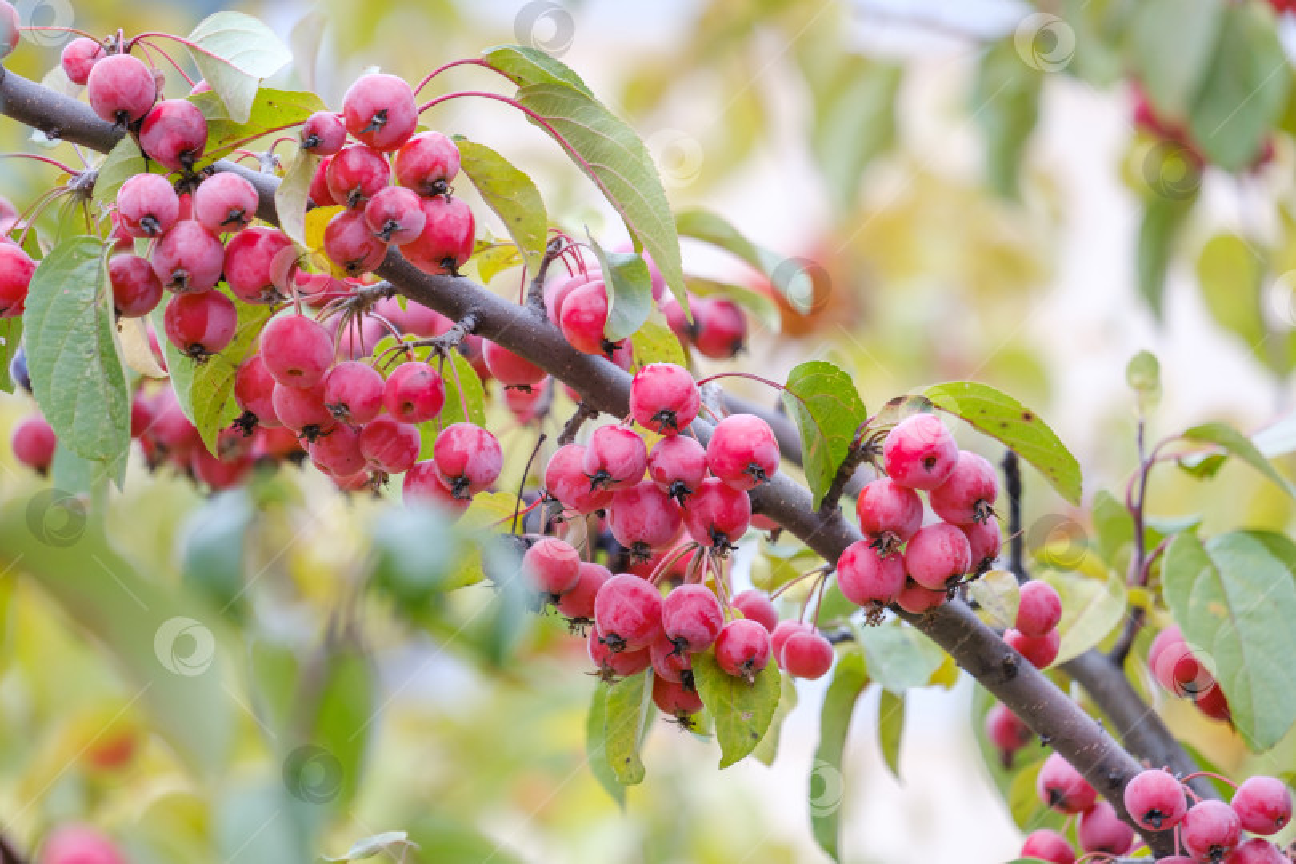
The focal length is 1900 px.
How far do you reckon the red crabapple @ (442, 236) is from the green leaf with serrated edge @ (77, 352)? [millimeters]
74
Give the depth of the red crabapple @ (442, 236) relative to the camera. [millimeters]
371
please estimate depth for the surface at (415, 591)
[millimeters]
274
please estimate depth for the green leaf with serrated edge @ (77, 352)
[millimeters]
368
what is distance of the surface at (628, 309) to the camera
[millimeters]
372
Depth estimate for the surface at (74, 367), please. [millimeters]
368
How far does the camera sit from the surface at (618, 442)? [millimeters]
367
